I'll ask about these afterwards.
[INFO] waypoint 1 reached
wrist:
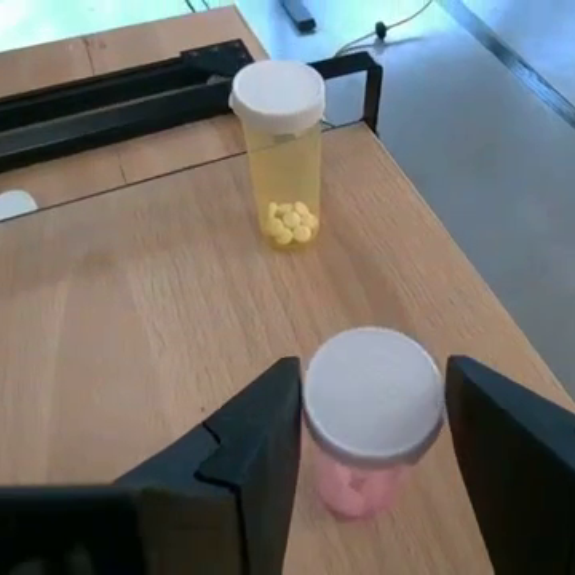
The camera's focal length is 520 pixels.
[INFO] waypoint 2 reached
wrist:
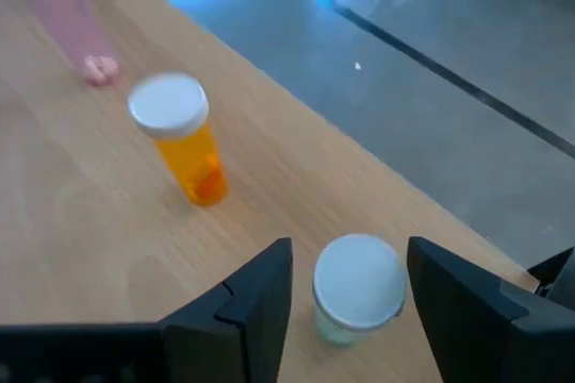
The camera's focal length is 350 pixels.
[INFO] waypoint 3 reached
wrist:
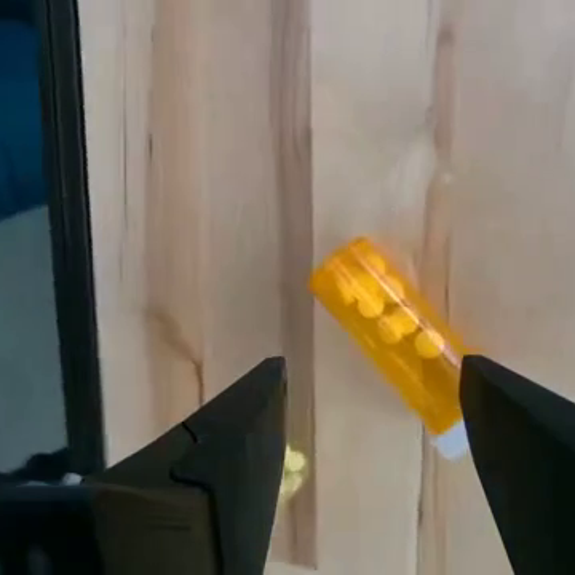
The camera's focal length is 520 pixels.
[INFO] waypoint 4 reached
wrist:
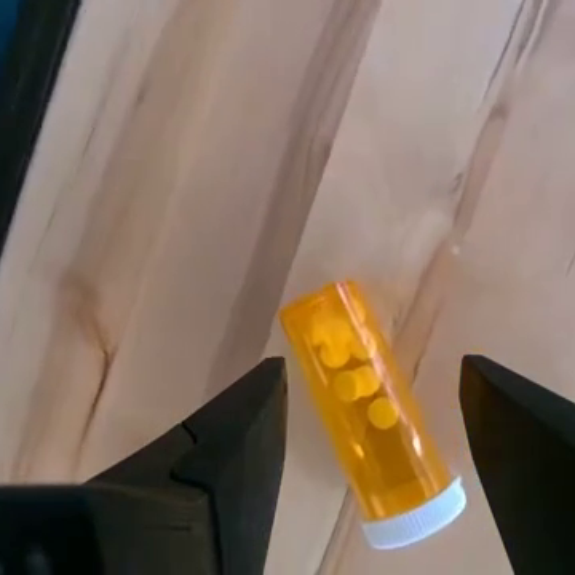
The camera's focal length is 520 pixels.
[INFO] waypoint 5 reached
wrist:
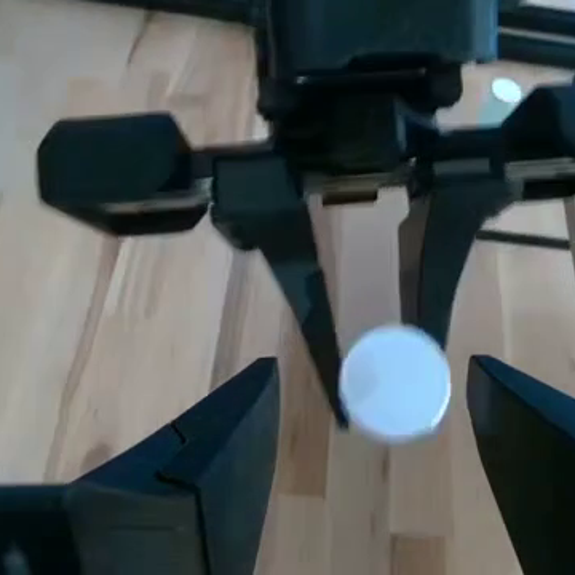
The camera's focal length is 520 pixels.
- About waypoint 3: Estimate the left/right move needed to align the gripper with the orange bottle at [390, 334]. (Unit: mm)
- The sideways correction needed to align the end effector with the orange bottle at [390, 334] is 5 mm to the right.
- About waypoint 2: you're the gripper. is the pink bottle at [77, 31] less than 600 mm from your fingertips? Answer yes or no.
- yes
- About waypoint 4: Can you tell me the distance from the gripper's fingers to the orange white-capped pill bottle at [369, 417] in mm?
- The distance separating the orange white-capped pill bottle at [369, 417] from the fingertips is 18 mm.
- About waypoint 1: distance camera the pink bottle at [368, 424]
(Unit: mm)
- The camera sees the pink bottle at [368, 424] at a depth of 92 mm.
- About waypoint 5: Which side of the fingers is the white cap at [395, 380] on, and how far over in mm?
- To be in line with the white cap at [395, 380], the fingertips should slide 5 mm to the right.
